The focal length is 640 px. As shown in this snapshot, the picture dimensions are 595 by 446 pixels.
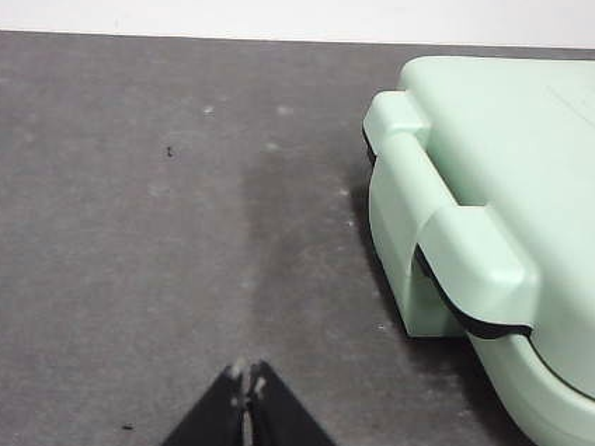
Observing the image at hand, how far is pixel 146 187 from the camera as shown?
408mm

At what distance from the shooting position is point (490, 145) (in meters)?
0.293

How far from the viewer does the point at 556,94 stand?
353mm

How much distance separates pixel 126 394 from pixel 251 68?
41.8 cm

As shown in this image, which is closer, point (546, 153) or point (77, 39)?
point (546, 153)

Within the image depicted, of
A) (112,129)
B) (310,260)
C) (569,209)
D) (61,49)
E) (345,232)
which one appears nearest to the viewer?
(569,209)

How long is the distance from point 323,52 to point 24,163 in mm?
355

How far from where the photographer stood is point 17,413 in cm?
25.0

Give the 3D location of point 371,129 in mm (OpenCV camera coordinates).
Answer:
(40, -51, 353)

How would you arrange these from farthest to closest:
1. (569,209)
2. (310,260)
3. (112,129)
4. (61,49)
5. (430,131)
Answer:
(61,49), (112,129), (310,260), (430,131), (569,209)

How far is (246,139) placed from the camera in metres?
0.480

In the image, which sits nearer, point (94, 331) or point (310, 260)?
point (94, 331)

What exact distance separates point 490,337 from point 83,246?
22.3cm

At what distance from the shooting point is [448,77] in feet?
1.197

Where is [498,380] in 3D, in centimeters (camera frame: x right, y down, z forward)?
(7.6, 6.0, 24.8)

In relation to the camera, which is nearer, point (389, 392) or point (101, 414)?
point (101, 414)

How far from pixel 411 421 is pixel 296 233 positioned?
143mm

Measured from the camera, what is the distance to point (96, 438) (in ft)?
0.801

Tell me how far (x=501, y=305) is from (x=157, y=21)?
1.824ft

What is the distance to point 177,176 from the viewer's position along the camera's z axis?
42.5 centimetres

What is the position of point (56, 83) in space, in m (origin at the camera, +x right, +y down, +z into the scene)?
(-0.209, -0.122, 0.543)

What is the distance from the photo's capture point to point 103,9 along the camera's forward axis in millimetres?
659
